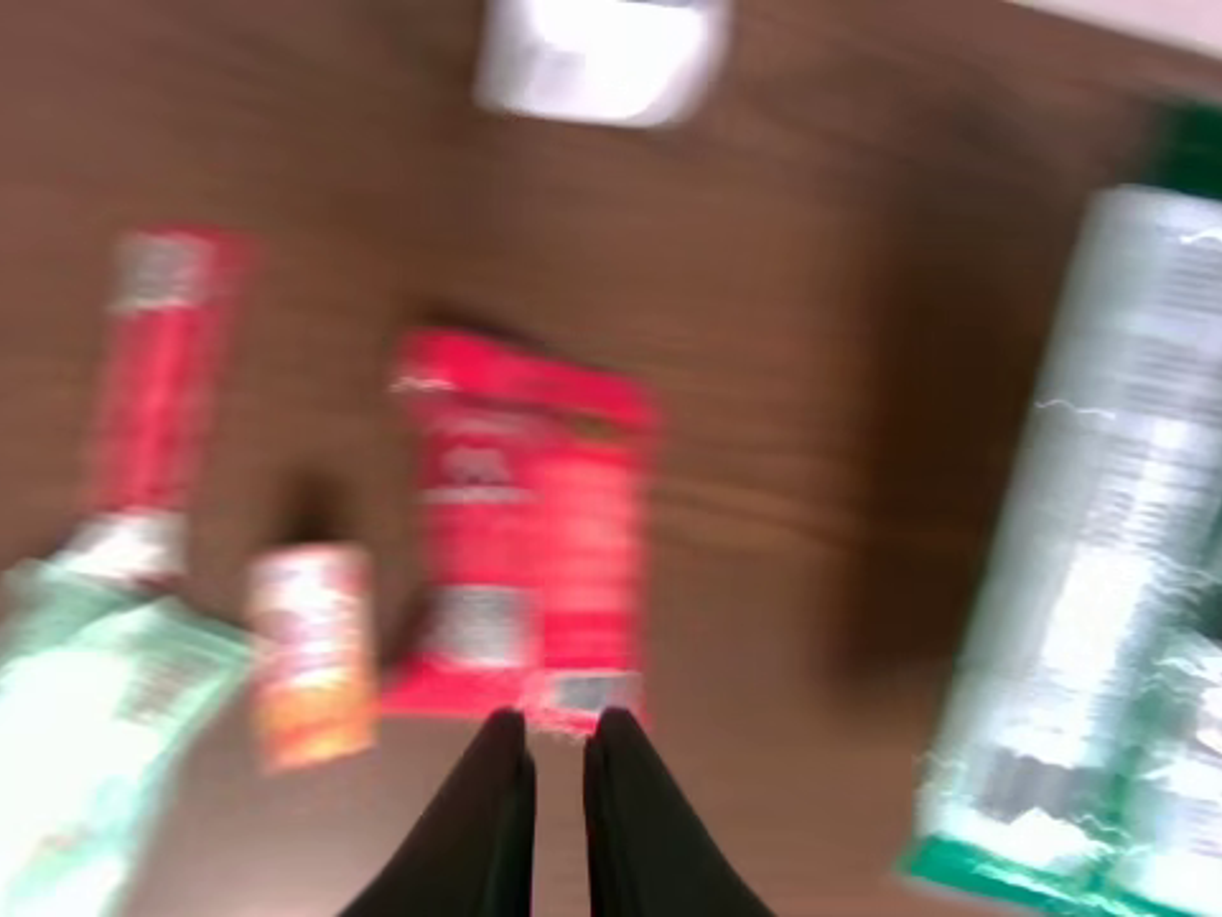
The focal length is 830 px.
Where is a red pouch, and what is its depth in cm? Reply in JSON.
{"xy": [591, 462], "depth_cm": 35.1}
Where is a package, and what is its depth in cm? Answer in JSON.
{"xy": [1210, 266], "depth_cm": 26.9}
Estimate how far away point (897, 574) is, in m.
0.427
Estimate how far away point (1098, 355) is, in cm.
27.7
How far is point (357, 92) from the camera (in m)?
0.382
